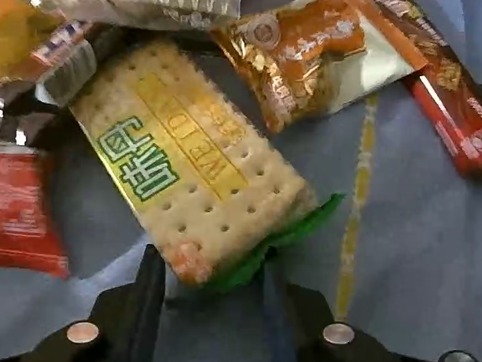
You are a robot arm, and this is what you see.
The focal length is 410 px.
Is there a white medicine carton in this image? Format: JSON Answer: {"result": false}
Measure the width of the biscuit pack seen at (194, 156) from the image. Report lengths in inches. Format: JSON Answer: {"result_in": 1.8}
